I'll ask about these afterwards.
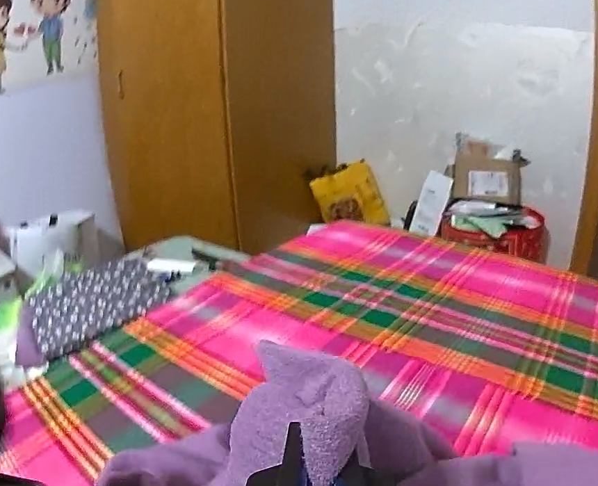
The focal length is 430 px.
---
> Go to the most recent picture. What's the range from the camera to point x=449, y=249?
64 cm
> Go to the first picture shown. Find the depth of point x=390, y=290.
52 cm
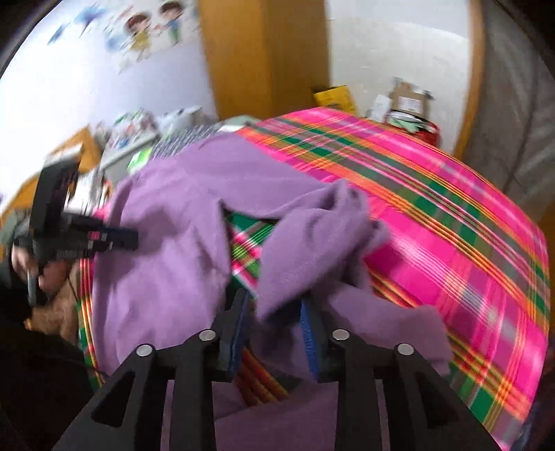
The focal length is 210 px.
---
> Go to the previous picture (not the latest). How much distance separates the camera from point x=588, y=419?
28 cm
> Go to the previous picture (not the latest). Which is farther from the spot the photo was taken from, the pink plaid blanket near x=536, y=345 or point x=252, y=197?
Point x=252, y=197
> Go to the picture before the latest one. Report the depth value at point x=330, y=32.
154 cm
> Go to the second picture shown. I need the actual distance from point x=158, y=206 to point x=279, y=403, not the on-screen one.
31 cm
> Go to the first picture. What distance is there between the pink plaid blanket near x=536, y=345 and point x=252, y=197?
112 cm
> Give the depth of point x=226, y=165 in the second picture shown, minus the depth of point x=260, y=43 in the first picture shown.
-95 cm
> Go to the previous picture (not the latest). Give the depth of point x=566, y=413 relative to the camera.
29 cm
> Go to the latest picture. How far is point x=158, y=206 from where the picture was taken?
30 cm
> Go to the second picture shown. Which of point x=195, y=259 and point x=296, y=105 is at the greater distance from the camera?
Point x=296, y=105
